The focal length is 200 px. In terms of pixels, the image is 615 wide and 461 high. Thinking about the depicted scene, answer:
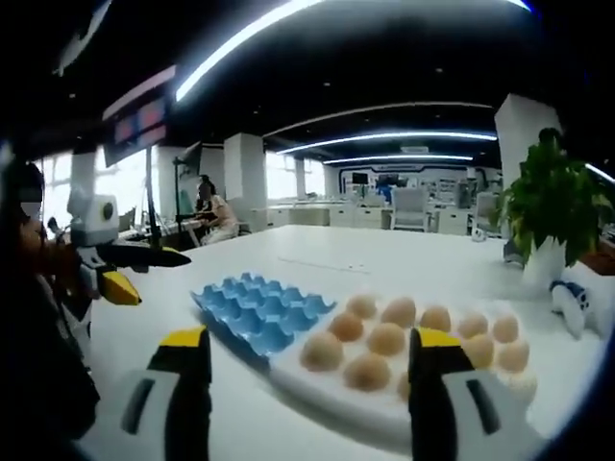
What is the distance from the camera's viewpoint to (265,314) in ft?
0.893

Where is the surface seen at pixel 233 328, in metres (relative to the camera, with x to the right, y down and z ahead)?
(-0.096, 0.116, 0.223)

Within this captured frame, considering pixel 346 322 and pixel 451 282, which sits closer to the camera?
pixel 346 322

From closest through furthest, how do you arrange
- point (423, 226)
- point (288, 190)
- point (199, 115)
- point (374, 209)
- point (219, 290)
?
point (219, 290)
point (423, 226)
point (374, 209)
point (199, 115)
point (288, 190)

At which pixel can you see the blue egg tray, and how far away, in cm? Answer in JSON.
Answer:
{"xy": [259, 312], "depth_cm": 26.7}

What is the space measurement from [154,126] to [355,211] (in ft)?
7.974

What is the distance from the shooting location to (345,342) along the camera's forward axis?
0.192m

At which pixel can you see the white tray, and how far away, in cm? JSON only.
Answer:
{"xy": [332, 396], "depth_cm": 12.8}

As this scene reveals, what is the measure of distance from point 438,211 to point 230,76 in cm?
327.8

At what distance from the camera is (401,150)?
16.932ft

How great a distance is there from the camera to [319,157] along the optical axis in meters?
5.831

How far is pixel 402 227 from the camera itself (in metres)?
2.296

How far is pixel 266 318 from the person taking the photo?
0.779ft

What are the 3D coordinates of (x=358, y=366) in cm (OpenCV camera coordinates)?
(4.1, 10.7, 14.0)

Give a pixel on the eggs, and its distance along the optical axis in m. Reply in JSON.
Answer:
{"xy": [386, 338], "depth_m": 0.174}

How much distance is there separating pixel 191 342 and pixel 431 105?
160.02 inches

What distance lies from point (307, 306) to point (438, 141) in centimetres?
618.4

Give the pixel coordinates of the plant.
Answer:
[555, 200]

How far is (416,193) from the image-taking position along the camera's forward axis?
2141 millimetres

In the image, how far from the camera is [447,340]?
74mm

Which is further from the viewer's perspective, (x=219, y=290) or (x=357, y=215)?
(x=357, y=215)
